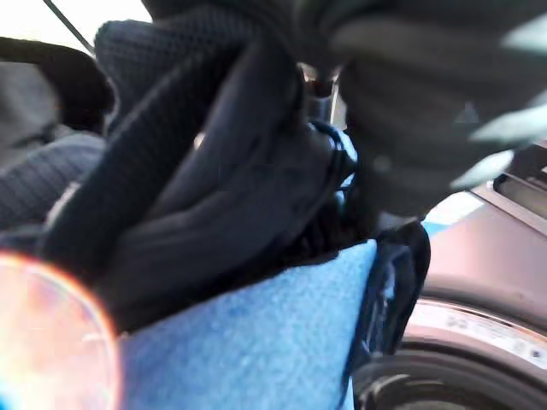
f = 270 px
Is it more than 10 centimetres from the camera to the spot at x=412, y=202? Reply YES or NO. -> NO
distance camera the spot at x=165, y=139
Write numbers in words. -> six centimetres
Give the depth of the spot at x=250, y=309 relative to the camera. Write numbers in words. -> seven centimetres
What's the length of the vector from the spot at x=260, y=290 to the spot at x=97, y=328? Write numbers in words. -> four centimetres
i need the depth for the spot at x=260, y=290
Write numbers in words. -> seven centimetres
